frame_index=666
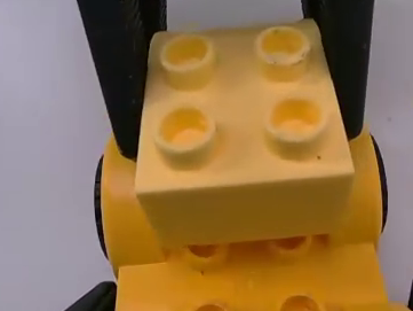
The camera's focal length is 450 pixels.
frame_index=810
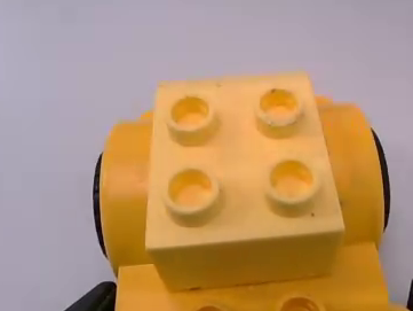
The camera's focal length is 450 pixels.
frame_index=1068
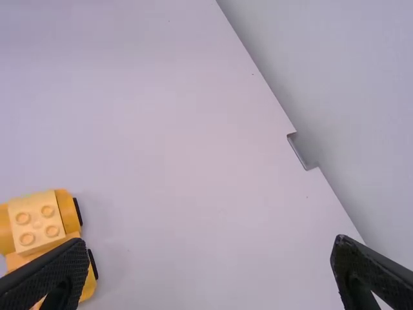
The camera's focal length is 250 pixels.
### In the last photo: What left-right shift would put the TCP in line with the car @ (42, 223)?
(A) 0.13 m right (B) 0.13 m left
B

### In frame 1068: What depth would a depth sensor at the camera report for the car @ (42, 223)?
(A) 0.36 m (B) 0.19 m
B

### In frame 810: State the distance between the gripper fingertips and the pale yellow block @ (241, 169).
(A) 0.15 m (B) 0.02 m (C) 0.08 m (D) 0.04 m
D

